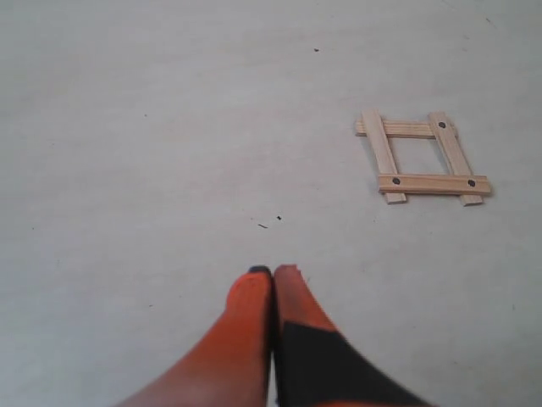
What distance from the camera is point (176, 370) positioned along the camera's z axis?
68 mm

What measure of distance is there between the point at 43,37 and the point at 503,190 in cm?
52.6

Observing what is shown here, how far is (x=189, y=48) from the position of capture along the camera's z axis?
1.622ft

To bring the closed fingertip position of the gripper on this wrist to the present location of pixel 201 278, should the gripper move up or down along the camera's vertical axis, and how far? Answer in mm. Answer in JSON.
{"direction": "down", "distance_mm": 45}

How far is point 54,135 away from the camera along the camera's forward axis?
1.335 ft

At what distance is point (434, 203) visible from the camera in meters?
0.409

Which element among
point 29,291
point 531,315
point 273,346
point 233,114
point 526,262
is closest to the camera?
point 273,346

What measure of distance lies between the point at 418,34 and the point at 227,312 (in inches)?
21.83

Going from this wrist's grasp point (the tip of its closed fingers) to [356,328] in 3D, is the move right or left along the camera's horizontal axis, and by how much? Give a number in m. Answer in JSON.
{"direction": "right", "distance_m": 0.067}

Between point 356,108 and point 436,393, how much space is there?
0.286 meters

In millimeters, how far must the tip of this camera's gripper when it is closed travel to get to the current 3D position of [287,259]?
242

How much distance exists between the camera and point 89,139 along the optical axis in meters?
0.408

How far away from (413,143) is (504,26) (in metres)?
0.277

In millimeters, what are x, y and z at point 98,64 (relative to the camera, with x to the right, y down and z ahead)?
(-190, -134, 466)

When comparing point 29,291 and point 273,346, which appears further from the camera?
point 29,291

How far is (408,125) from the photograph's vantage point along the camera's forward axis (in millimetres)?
454

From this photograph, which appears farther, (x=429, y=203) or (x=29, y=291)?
(x=429, y=203)

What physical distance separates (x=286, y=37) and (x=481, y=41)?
0.857 feet

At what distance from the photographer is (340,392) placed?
6.2 cm

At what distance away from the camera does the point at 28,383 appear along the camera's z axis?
289 millimetres

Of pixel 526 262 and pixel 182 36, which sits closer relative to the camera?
pixel 526 262

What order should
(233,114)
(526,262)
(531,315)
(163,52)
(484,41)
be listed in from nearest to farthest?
1. (531,315)
2. (526,262)
3. (233,114)
4. (163,52)
5. (484,41)

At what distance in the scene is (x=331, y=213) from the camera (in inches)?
15.33

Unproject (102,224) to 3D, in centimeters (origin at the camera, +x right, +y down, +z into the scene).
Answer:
(-14.3, 3.4, 36.0)

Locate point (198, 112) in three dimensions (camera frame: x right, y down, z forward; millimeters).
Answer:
(-75, -77, 442)

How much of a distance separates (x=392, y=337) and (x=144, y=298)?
0.198 m

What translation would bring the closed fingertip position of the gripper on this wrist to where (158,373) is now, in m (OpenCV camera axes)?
(-0.081, 0.103, 0.180)
